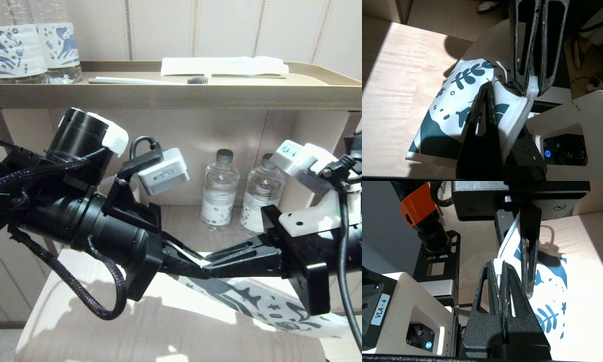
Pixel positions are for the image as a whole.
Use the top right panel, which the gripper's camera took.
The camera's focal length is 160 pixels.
**Question:** what's the real distance the zipper slider seen at x=534, y=87 to the bag seen at x=448, y=105
A. 3.9 centimeters B. 6.8 centimeters
**Answer:** B

**Question:** I want to know how far the zipper slider seen at x=534, y=87 is from the camera.
A. 9.7 centimeters B. 17.7 centimeters
**Answer:** A

**Question:** Pixel x=403, y=143 from pixel x=383, y=124, distance?
A. 4.4 centimeters B. 2.0 centimeters
**Answer:** A

**Question:** What's the straight distance from pixel x=464, y=47 over to pixel x=476, y=10?
A. 123.5 centimeters B. 73.4 centimeters
**Answer:** A

**Question:** How far into the scene is the bag seen at x=448, y=105, counting from the camera?
A. 22.5 centimeters B. 13.0 centimeters
**Answer:** B

**Question:** Which one is farther, camera-wise: pixel x=371, y=10 or pixel x=476, y=10?
A. pixel x=476, y=10 B. pixel x=371, y=10
**Answer:** A

**Question:** Looking at this photo, is pixel x=397, y=62 or pixel x=383, y=124 farther from where the picture was taken?
A. pixel x=383, y=124 B. pixel x=397, y=62
**Answer:** B

**Question:** Farther one, pixel x=403, y=143 or pixel x=426, y=72?
A. pixel x=403, y=143 B. pixel x=426, y=72
**Answer:** B

